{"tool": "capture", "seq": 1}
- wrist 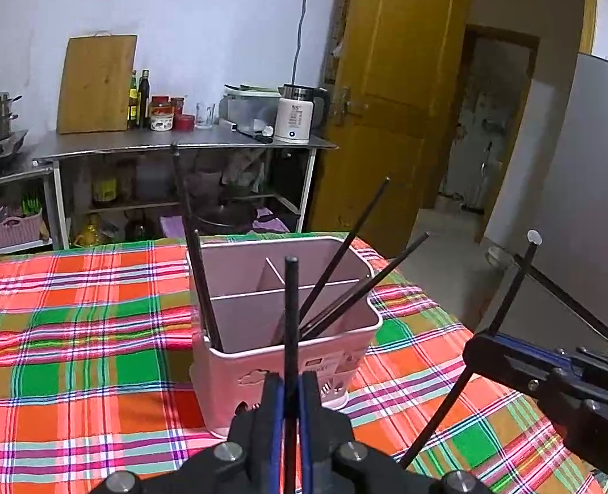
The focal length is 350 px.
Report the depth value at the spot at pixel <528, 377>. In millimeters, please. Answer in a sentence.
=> It's roughly 117 mm from the lens.
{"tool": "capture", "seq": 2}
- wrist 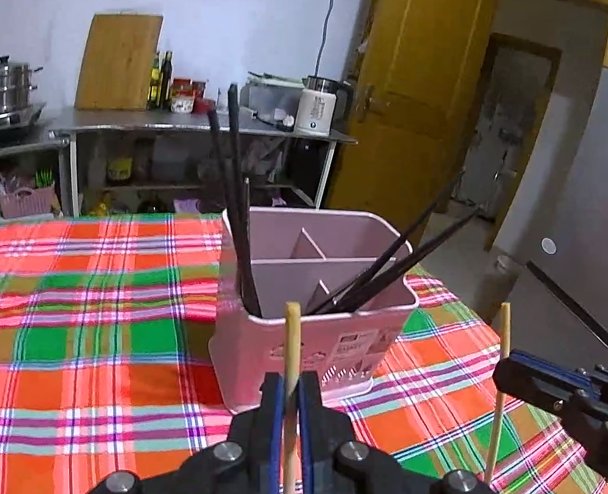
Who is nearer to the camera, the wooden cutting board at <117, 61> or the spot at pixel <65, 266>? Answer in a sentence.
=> The spot at pixel <65, 266> is closer to the camera.
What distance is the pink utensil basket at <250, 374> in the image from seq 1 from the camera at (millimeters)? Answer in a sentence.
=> The pink utensil basket at <250, 374> in the image from seq 1 sits about 238 mm away.
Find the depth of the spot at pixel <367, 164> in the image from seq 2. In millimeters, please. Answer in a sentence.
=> Its depth is about 1649 mm.
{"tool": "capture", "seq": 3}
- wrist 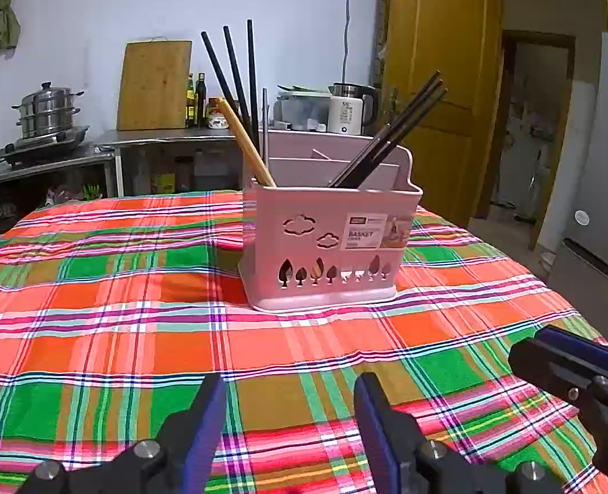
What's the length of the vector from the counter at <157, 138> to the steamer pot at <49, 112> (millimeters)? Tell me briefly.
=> roughly 470 mm
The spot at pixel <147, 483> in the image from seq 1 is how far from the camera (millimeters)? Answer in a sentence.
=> That's 59 mm.
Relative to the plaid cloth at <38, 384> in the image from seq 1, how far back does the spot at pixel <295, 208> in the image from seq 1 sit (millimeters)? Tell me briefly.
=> 1347 mm, approximately.
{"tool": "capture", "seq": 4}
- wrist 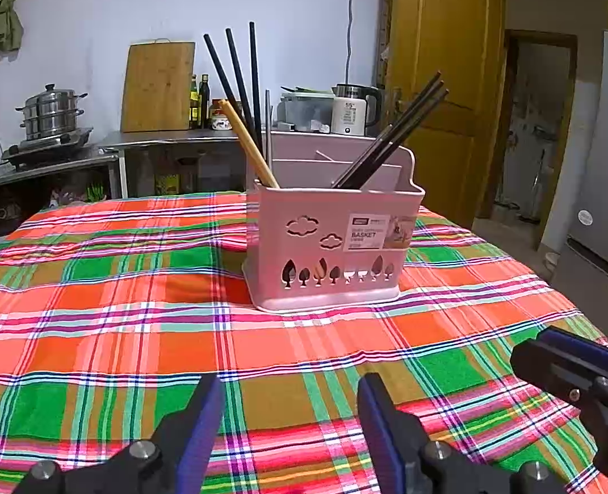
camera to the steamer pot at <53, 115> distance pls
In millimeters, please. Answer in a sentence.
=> I'd estimate 1014 mm.
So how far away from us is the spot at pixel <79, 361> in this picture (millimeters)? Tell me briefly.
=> 205 mm, roughly.
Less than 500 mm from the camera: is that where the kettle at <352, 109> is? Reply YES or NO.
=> NO
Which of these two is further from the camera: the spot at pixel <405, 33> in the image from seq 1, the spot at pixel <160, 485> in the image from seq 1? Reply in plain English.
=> Looks like the spot at pixel <405, 33> in the image from seq 1.
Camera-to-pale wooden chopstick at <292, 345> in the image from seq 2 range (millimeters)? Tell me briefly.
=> Somewhere near 109 mm.
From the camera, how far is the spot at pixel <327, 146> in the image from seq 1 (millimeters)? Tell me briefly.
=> Maybe 1423 mm.
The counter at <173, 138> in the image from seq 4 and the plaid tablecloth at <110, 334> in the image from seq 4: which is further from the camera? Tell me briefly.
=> The counter, I'd say.
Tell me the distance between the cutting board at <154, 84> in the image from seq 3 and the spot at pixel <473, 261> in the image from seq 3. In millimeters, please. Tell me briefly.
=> roughly 1500 mm
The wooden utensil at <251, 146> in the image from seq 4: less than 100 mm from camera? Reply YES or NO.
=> NO
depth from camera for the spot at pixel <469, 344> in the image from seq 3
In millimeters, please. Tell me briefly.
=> About 271 mm from the camera.
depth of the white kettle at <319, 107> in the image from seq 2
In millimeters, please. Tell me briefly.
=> Somewhere near 1289 mm.
